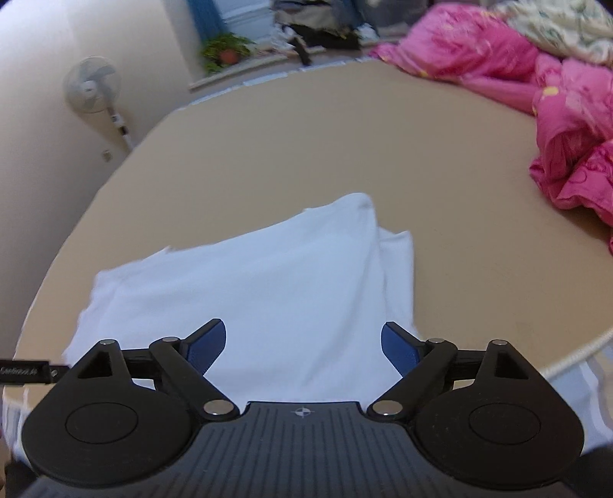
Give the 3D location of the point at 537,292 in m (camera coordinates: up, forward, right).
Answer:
(-0.040, 0.267, 0.286)

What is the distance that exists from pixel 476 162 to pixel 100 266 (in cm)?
81.1

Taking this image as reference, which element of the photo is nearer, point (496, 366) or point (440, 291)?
point (496, 366)

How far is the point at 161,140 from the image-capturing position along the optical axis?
994 millimetres

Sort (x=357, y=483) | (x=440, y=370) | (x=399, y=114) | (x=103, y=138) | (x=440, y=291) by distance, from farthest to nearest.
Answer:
1. (x=103, y=138)
2. (x=399, y=114)
3. (x=440, y=291)
4. (x=440, y=370)
5. (x=357, y=483)

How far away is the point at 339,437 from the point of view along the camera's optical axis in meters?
0.050

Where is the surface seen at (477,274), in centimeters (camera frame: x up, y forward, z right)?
(-1.8, 30.8, 21.2)

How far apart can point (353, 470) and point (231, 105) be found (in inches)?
50.00

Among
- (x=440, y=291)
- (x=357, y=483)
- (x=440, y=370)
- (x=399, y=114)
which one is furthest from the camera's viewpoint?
(x=399, y=114)

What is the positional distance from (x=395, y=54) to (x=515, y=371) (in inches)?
55.11

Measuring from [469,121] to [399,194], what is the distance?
1.364ft

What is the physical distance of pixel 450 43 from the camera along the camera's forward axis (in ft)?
2.423

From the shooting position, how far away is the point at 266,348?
0.287 metres

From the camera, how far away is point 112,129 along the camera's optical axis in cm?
165.4

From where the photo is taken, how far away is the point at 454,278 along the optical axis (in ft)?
1.026

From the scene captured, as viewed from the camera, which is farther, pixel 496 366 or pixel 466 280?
pixel 466 280

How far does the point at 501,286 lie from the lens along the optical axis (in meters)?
0.287

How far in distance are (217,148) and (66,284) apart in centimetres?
54.5

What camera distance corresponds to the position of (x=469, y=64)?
27.72 inches

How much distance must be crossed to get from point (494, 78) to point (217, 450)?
3.689 feet

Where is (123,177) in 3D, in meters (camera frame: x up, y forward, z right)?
(0.288, 0.834, -0.643)

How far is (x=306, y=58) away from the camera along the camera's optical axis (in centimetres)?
161.5
